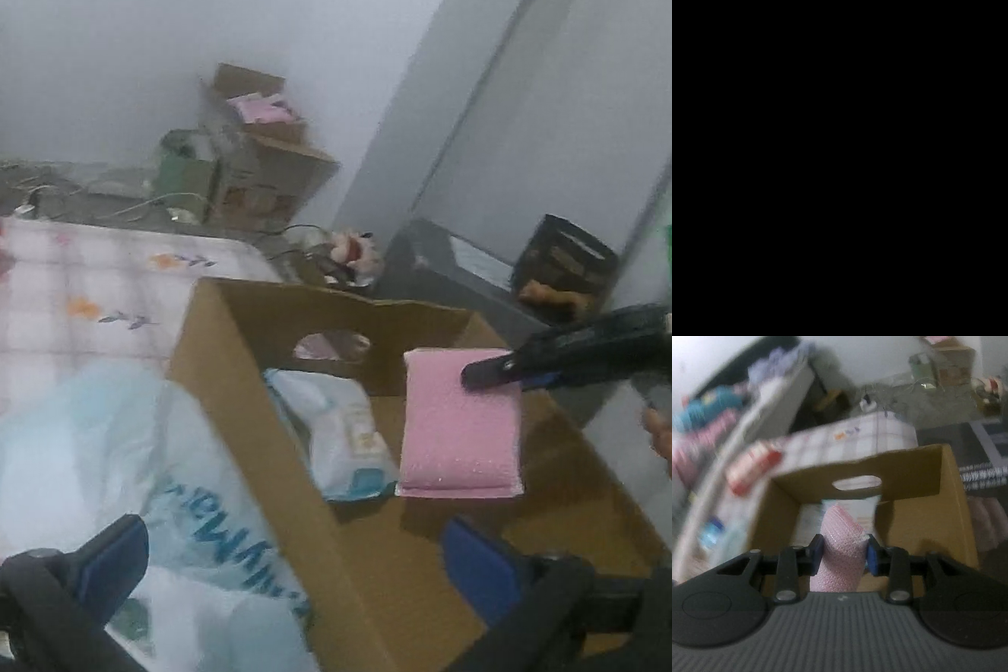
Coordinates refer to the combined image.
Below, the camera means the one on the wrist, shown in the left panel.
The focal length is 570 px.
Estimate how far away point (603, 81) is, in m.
1.202
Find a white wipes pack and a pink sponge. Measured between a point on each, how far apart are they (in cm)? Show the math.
White wipes pack: at (340, 440), depth ~ 42.3 cm
Pink sponge: at (459, 429), depth ~ 35.7 cm
Gap across the image ~ 7.3 cm
Depth gap = 42.3 - 35.7 = 6.6 cm
Straight-line distance = sqrt(gap across the image**2 + depth gap**2) = sqrt(7.3**2 + 6.6**2) = 9.8 cm
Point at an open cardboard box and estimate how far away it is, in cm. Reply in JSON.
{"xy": [230, 367], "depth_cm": 33.1}
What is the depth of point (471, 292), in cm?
113.6
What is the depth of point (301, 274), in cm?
166.3
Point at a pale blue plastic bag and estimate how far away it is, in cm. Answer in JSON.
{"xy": [109, 459], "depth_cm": 23.8}
